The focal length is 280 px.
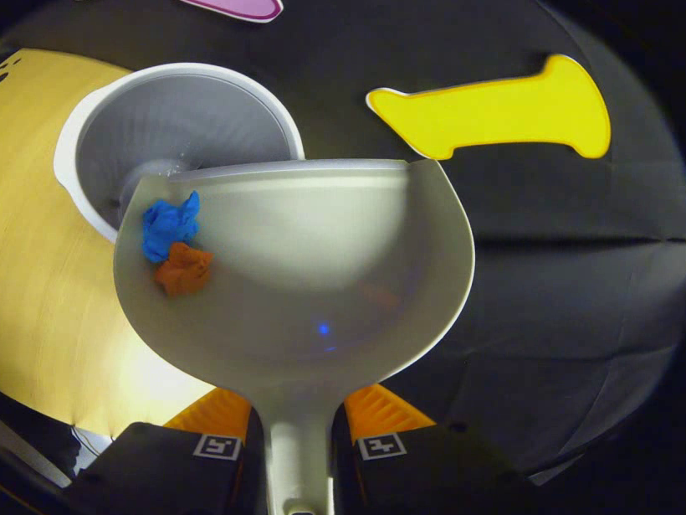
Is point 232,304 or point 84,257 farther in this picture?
point 84,257

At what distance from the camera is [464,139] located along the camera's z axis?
0.925ft

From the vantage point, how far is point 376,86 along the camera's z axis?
243mm

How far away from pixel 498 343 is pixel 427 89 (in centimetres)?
55.2

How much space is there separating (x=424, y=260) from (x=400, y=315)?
0.04m

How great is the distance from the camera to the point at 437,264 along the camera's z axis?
161 mm

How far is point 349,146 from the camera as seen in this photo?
1.257 ft

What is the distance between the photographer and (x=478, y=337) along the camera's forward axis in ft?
1.70

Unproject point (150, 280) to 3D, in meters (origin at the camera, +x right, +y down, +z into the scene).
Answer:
(-0.114, 0.017, 0.129)

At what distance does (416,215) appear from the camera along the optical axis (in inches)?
7.09

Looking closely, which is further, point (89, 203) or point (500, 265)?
point (500, 265)

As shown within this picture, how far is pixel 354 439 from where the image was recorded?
0.07m

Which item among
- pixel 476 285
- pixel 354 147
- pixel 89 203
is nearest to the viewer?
pixel 89 203

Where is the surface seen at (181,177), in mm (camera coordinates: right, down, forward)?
(-110, -63, 153)

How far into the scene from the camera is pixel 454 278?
143 millimetres

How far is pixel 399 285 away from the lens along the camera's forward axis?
0.17 meters

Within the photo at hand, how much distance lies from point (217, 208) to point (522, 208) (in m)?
0.44

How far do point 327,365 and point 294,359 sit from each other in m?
0.02

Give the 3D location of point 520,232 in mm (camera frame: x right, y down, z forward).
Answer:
(346, -51, 432)

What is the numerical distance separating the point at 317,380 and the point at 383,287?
0.08 meters

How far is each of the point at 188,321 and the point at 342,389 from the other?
9.9cm

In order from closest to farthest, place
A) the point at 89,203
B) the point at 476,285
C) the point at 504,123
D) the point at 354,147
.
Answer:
the point at 89,203 < the point at 504,123 < the point at 354,147 < the point at 476,285

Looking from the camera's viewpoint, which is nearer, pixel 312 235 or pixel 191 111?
pixel 312 235
